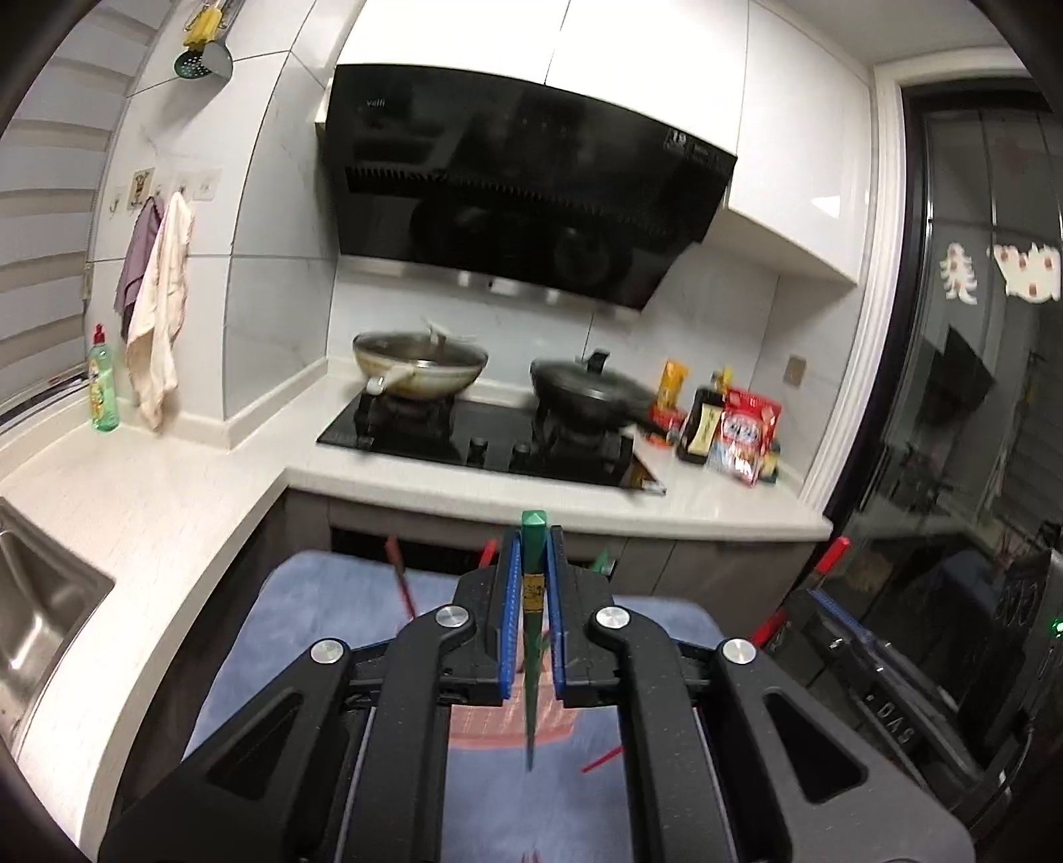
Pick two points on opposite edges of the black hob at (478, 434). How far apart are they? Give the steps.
Physical size: about 72.0 cm
Opposite edges: (337, 416), (636, 456)
Size in the image = sqrt((636 - 337)^2 + (456 - 416)^2) = 302 px
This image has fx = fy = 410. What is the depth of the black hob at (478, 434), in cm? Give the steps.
Distance = focal length * physical size / size in the image = 410 * 72.0 / 302 = 97.7 cm
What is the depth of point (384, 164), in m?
0.691
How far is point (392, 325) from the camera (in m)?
1.139
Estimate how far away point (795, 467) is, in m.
1.072
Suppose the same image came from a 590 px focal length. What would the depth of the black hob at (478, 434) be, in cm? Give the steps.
Distance = focal length * physical size / size in the image = 590 * 72.0 / 302 = 140.7 cm
